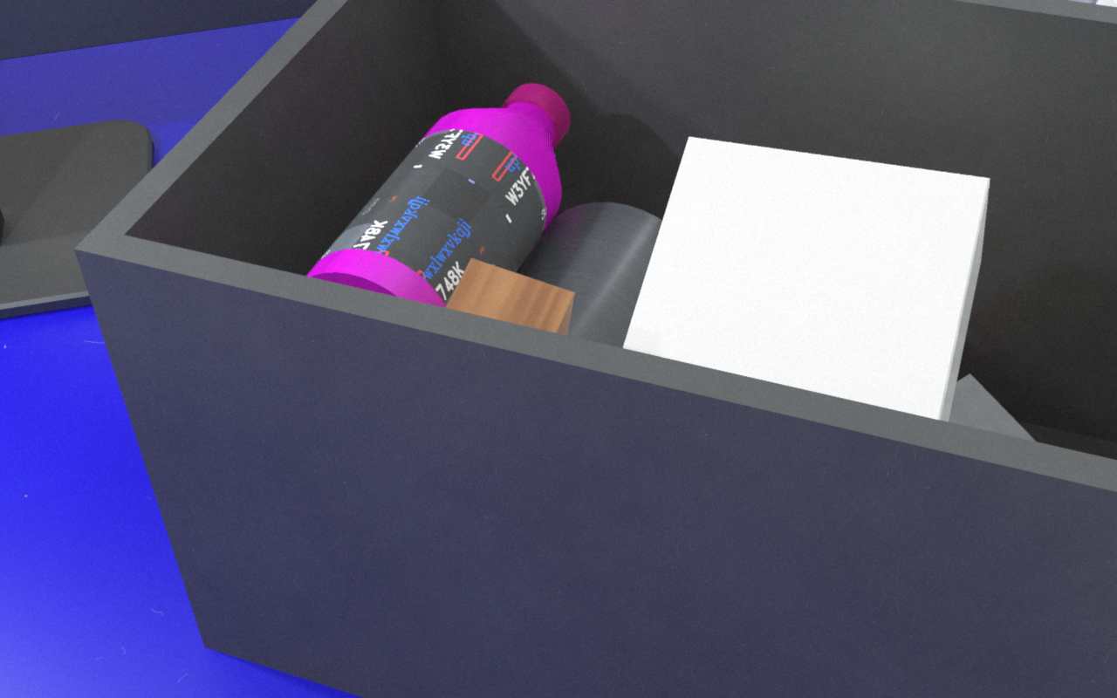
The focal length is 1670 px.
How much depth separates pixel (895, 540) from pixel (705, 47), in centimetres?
~21.3 cm
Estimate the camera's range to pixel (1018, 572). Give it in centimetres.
~49.9 cm
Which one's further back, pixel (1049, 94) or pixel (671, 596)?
Pixel (1049, 94)
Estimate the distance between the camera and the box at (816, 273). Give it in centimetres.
~60.9 cm
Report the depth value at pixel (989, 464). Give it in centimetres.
~47.5 cm
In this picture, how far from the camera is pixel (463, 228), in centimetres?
~64.0 cm
